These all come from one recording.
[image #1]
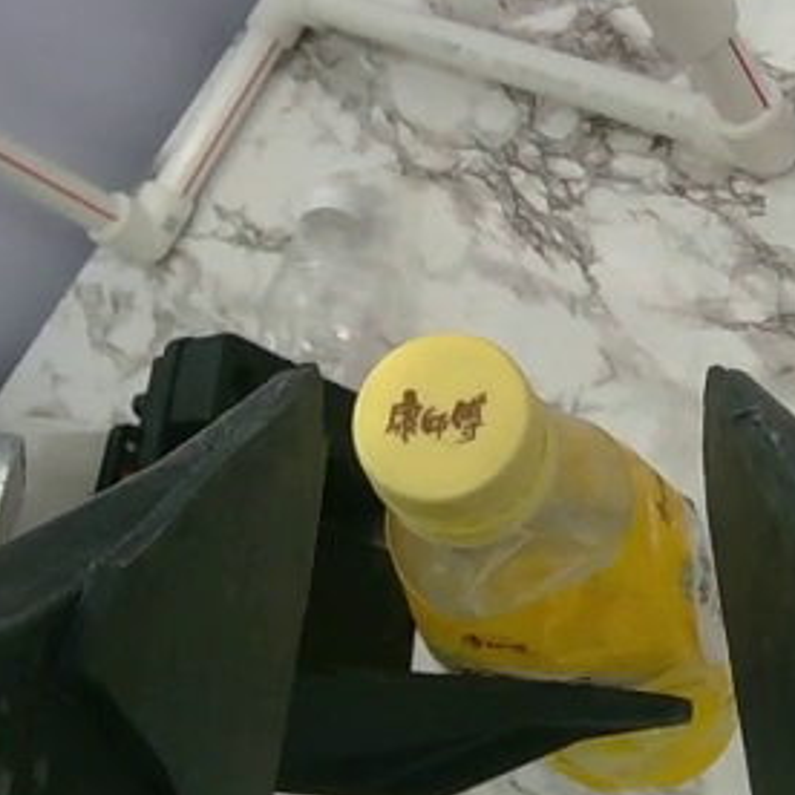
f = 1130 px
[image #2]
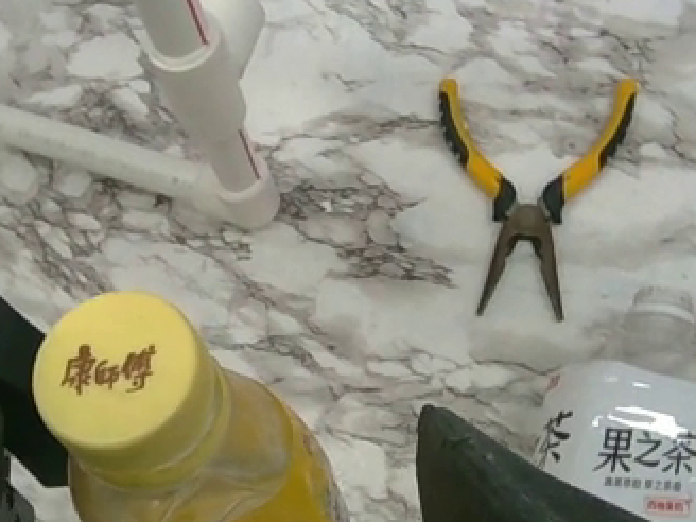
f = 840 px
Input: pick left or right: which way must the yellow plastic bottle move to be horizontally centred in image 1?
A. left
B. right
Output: A
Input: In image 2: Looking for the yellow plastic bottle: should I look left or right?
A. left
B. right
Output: A
